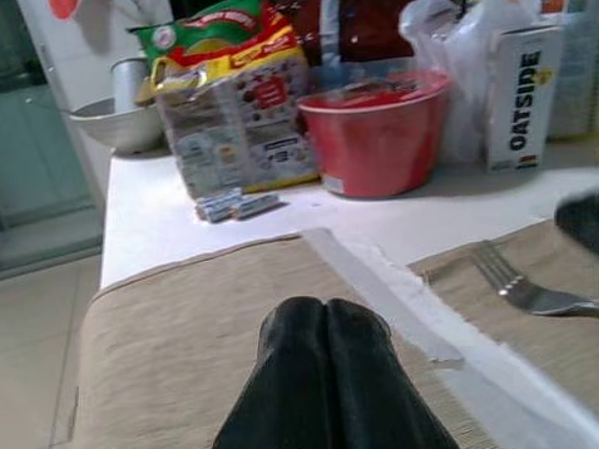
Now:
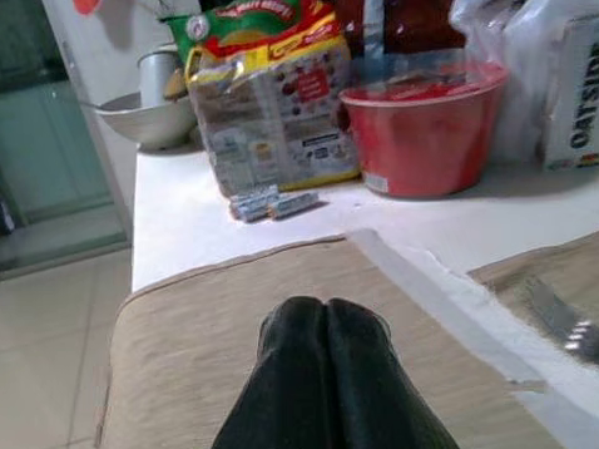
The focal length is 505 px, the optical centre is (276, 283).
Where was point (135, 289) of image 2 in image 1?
[104, 286]
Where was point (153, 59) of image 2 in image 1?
[125, 66]
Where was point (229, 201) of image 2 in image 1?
[196, 203]
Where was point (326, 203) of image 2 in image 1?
[286, 204]
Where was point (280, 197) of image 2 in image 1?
[243, 198]
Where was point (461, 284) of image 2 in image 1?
[401, 276]
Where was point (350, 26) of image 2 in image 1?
[308, 36]
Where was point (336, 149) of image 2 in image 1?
[296, 153]
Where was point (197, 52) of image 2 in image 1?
[162, 61]
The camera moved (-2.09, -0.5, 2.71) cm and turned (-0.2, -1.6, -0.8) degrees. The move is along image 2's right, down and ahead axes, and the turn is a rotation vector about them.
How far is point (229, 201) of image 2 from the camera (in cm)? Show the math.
In image 1: (196, 203)
Lens distortion: small
Without the rotation = (196, 203) rotated by (0.2, 1.6, 0.8) degrees = (211, 201)
Disparity in x = 211 − 229 = -18 px
Pixels from centre = 211 − 276 = -65 px
Depth = (focal length × move right − pixels from centre × move ahead) / disparity = (505 × (-2.09) − (-65) × 2.71) / (-18) = (-1055.45 − (-176.15)) / (-18) = -879.3 / (-18) = 48.8 cm
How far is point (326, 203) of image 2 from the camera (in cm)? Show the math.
In image 1: (286, 204)
Lens distortion: small
Without the rotation = (286, 204) rotated by (0.2, 1.6, 0.8) degrees = (301, 202)
Disparity in x = 301 − 326 = -25 px
Pixels from centre = 301 − 276 = 25 px
Depth = (focal length × move right − pixels from centre × move ahead) / disparity = (505 × (-2.09) − 25 × 2.71) / (-25) = (-1055.45 − 67.75) / (-25) = -1123.2 / (-25) = 44.9 cm
